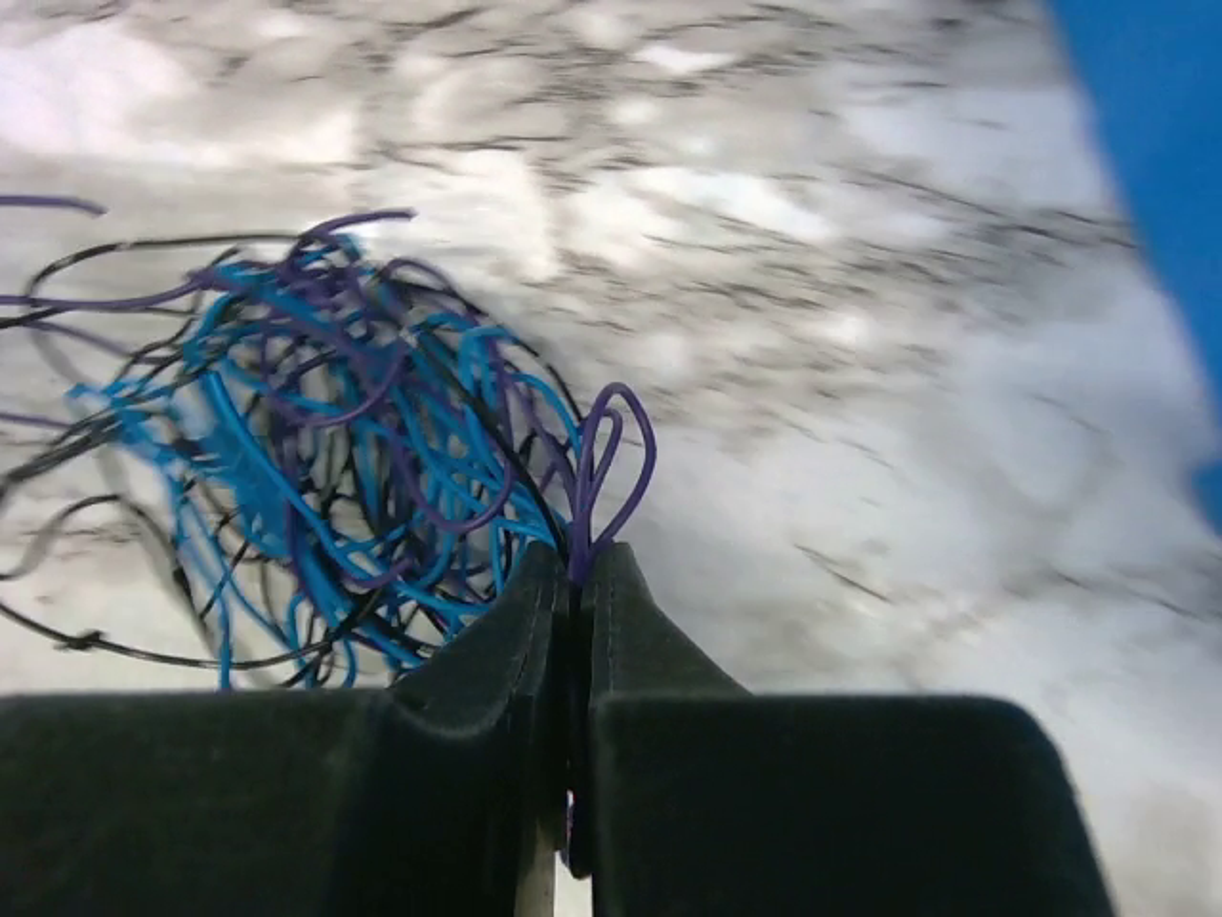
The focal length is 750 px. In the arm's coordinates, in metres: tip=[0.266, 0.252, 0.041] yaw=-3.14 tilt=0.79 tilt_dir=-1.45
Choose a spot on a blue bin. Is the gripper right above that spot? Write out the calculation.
Blue bin: at (1148, 58)
Where the gripper would land: (603, 536)
Offset right in the picture: about 0.109 m
Offset up in the picture: about 0.098 m
Picture right, in the arm's axes = (cos(yaw), sin(yaw)) = (cos(-3.14), sin(-3.14)) = (-1.000, -0.002)
Picture up, in the arm's axes = (-sin(yaw), cos(yaw)) = (0.002, -1.000)
Move = offset right * picture right + offset up * picture up = 0.109 * (-1.000, -0.002) + 0.098 * (0.002, -1.000) = (-0.109, -0.098) m
New position = tip + move = (0.266, 0.252) + (-0.109, -0.098) = (0.157, 0.154) m
Length of the move = sqrt((-0.109)^2 + (-0.098)^2) = 0.147 m
Lined up (within 0.02 m)? 0.147 >= 0.02, so no
